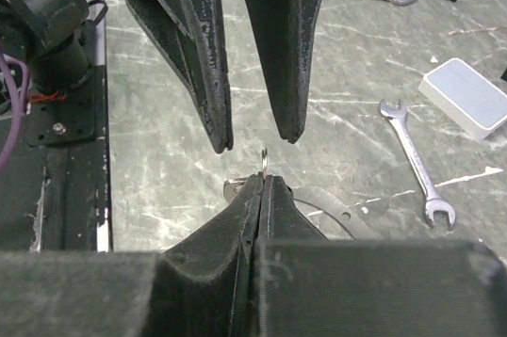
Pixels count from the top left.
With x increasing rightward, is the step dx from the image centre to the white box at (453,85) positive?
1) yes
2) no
1) yes
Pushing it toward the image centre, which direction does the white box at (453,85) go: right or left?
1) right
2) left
2) left
